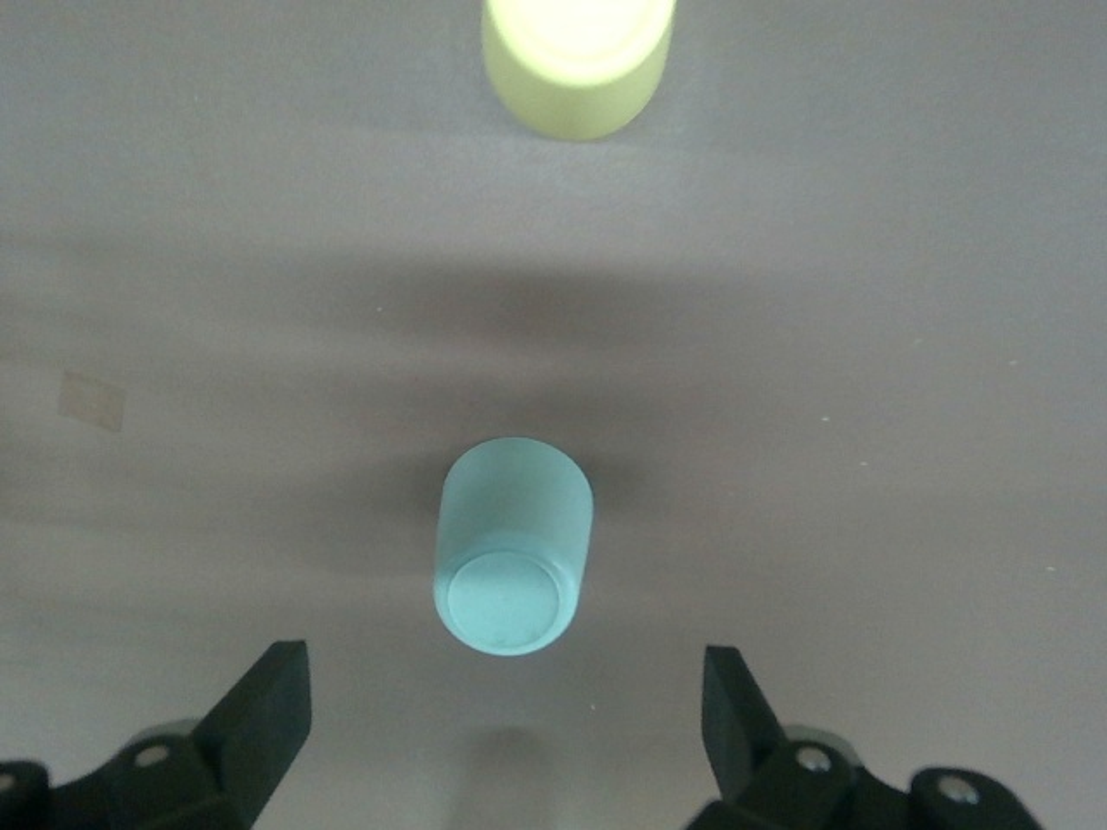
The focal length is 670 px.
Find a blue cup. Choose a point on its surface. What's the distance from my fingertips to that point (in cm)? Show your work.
Where the fingertips would meet: pixel (513, 661), depth: about 16.4 cm
Blue cup: pixel (516, 497), depth: about 27.8 cm
Ahead = object depth - fingertip depth = 27.8 - 16.4 = 11.4 cm
Right of the fingertips: about -0.6 cm
Down from the fingertips: about -2.7 cm
Distance = sqrt(ahead^2 + right^2 + down^2) = sqrt(11.4^2 + (-0.6)^2 + (-2.7)^2) = 11.7 cm
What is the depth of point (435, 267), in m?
0.300
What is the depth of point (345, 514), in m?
0.338
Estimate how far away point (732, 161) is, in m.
0.286
